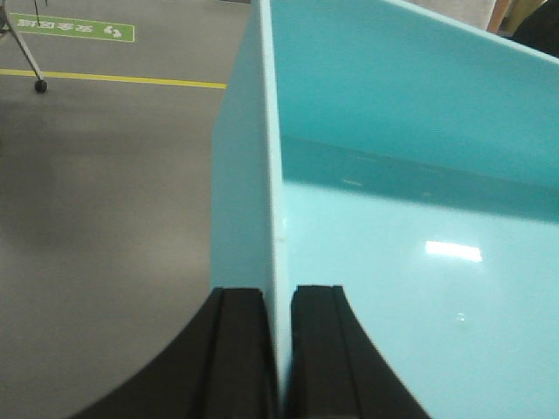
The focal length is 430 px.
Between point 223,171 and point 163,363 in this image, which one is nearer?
point 163,363

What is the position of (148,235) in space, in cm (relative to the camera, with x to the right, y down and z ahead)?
(-44.0, 16.0, 158.0)

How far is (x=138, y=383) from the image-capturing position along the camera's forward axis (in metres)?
0.074

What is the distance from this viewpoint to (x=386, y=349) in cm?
23.1

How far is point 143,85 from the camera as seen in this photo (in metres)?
2.520

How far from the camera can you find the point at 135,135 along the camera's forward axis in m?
2.019

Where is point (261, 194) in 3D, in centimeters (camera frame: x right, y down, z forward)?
(-0.2, 0.1, 15.1)

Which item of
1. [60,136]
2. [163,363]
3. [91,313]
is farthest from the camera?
[60,136]

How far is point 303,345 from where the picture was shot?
9.0cm

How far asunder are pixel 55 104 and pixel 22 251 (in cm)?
98.9

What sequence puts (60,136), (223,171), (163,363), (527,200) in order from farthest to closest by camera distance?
(60,136) → (527,200) → (223,171) → (163,363)

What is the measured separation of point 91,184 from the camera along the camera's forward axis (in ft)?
5.989

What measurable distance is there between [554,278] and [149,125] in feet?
6.802

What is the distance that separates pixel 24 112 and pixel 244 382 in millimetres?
2429

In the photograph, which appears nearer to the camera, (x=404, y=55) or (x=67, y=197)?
(x=404, y=55)

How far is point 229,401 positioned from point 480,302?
23.0 cm

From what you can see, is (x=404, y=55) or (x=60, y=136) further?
(x=60, y=136)

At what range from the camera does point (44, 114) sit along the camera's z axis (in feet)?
7.107

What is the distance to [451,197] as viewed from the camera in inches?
11.44

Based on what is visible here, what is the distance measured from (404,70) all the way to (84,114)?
2.212 metres

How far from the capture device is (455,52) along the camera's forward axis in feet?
0.856

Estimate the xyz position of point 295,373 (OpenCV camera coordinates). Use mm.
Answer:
(5, 36, 86)
